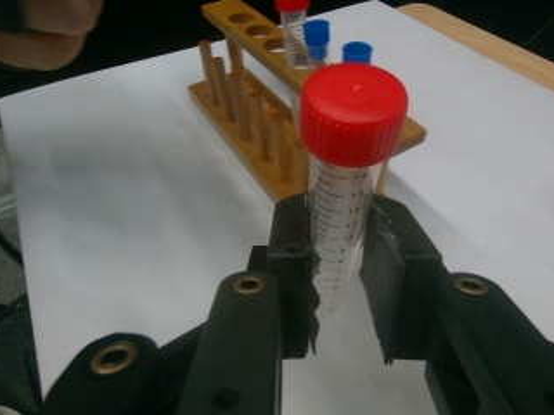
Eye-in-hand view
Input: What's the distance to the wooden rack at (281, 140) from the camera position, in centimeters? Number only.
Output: 25.6
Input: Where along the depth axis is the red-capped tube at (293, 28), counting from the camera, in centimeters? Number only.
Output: 24.1
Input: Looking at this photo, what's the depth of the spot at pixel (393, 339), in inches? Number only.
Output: 3.0
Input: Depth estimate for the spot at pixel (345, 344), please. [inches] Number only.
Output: 8.5
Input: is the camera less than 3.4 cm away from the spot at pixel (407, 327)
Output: No.
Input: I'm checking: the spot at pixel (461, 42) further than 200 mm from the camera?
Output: Yes.
